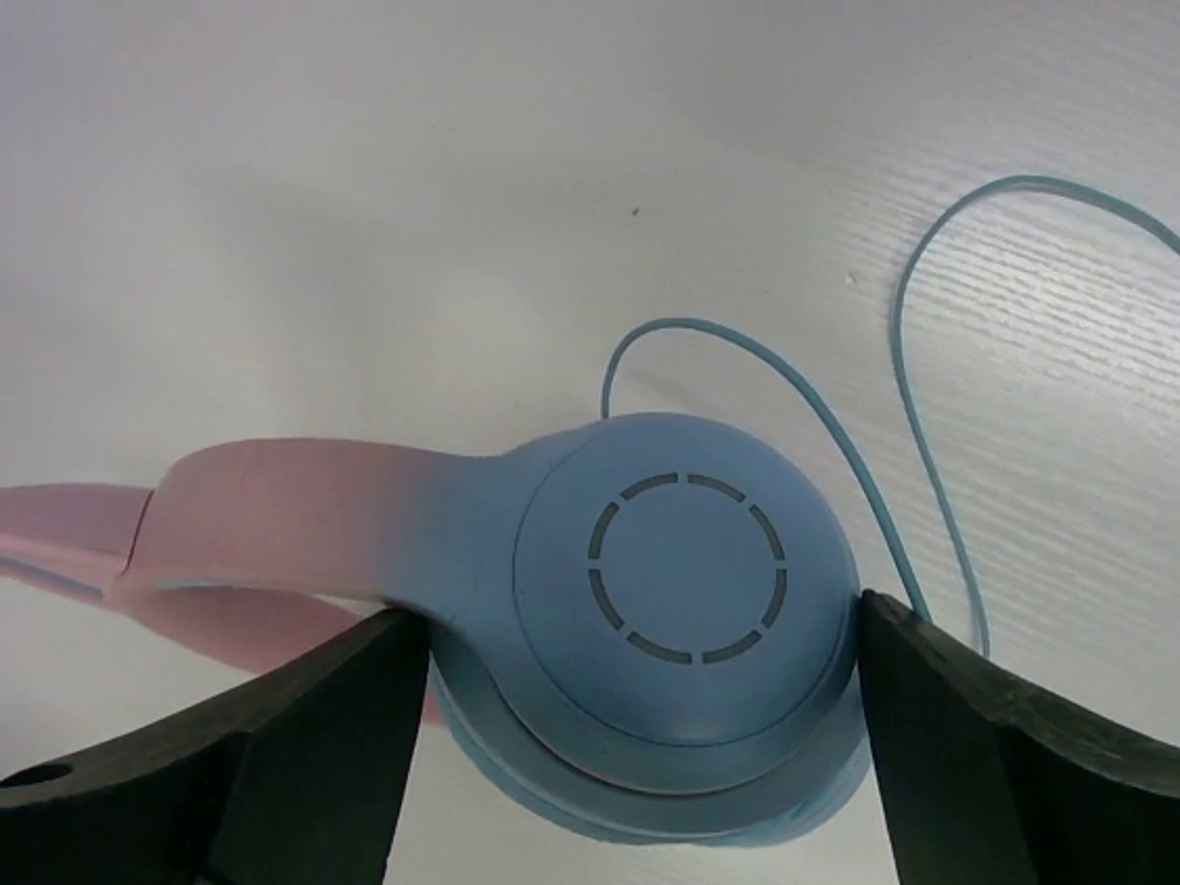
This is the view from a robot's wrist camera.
Q: The round ear cup at pixel (657, 691) width (inches)?
A: 2.7
Q: The round ear cup at pixel (657, 691) — depth (inches)?
A: 5.0
